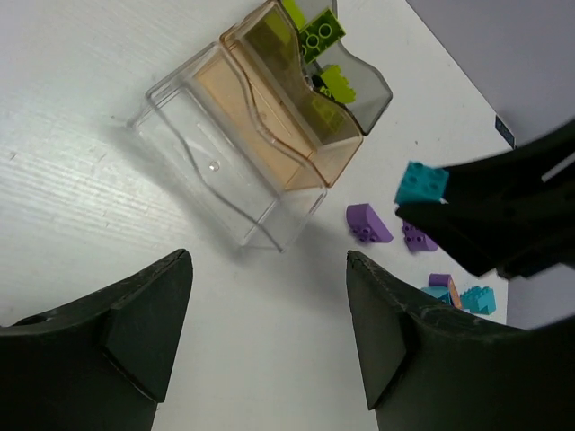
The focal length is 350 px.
Input: Would the left-right distance between the lime green lego at pixel (336, 83) and the cyan lego at pixel (424, 183) start shrinking if the lime green lego at pixel (336, 83) rolled toward the right of the picture?
Output: yes
Input: Flicking between left and right images of a stereo camera here, which would appear to jump less: the purple half-round lego at pixel (368, 228) or the cyan lego at pixel (424, 183)?
Output: the purple half-round lego
Input: Would shifting the lime green lego at pixel (336, 83) a little to the right in the picture bring it closer to the cyan lego at pixel (424, 183) there?
Output: yes
